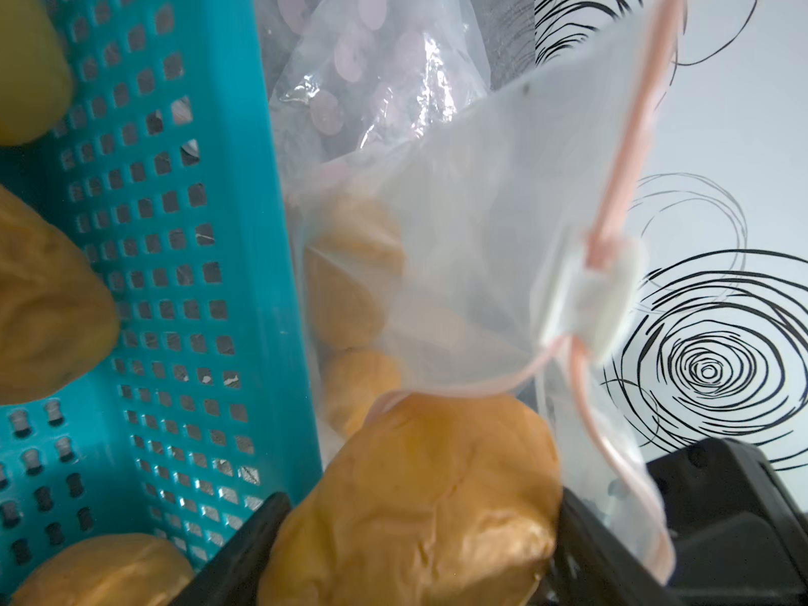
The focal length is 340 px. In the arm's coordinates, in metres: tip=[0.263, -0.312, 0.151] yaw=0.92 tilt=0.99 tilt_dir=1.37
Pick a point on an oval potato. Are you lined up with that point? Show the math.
Oval potato: pixel (421, 472)
Spot straight below the gripper: (330, 457)
Gap right in the picture ≈ -0.015 m (measured in the arm's xy plane; from this camera angle, the point appears right of the landing spot)
Gap up in the picture ≈ 0.018 m (measured in the arm's xy plane; from this camera angle, the point appears below the landing spot)
Picture right, in the arm's axes = (cos(yaw), sin(yaw)) = (cos(0.92), sin(0.92)) = (0.606, 0.796)
Picture up, in the arm's axes = (-sin(yaw), cos(yaw)) = (-0.796, 0.606)
Move = gap right × picture right + gap up × picture up = -0.015 × (0.606, 0.796) + 0.018 × (-0.796, 0.606) = (-0.023, -0.001) m
New position = tip + move = (0.263, -0.312) + (-0.023, -0.001) = (0.240, -0.313) m
Distance to move = √((-0.023)² + (-0.001)²) = 0.023 m
Lined up (within 0.02 m)? 0.023 ≥ 0.02, so no
